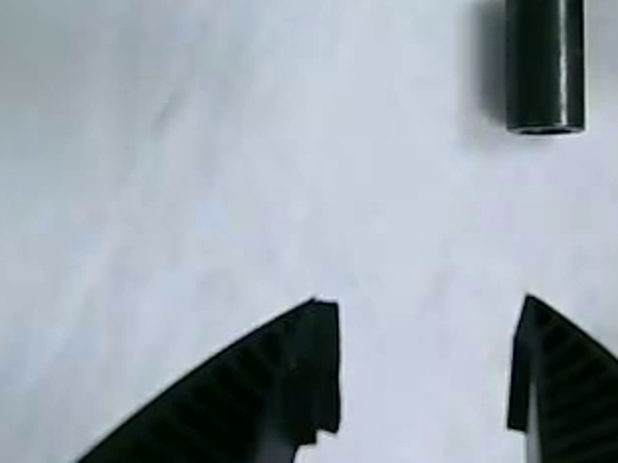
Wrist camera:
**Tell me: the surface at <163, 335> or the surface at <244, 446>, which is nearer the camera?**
the surface at <244, 446>

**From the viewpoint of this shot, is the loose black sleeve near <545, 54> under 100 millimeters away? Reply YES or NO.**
NO

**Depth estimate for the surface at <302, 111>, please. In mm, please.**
~223 millimeters

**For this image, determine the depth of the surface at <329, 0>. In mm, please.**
~225 millimeters

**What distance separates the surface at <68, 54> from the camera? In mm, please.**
~222 millimeters

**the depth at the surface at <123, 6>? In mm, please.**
~223 millimeters

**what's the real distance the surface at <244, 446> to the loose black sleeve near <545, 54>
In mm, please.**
~137 millimeters

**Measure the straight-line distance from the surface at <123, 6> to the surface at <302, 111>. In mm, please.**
~51 millimeters

